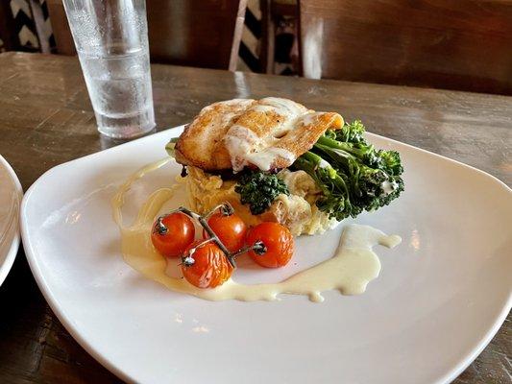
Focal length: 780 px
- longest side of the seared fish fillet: 11 centimetres
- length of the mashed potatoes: 10 centimetres
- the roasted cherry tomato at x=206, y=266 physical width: 3 centimetres
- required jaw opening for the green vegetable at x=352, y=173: 6 centimetres
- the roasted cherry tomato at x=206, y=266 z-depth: 45 centimetres
